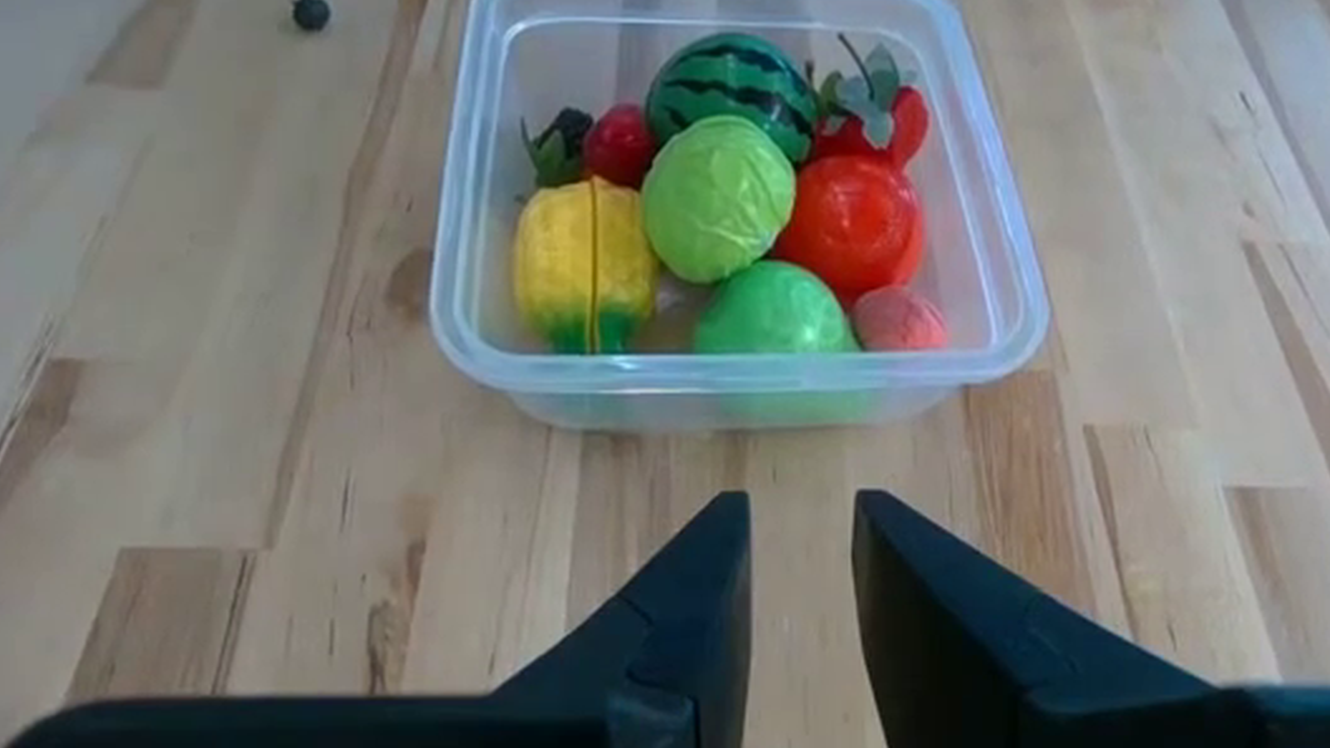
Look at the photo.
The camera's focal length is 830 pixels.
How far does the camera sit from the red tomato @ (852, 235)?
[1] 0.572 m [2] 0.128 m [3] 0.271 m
[3]
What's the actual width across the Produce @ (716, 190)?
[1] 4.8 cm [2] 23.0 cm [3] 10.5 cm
[1]
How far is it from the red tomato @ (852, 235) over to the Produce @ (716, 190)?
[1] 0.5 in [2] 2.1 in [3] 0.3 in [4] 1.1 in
[2]
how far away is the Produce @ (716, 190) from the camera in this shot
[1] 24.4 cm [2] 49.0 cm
[1]
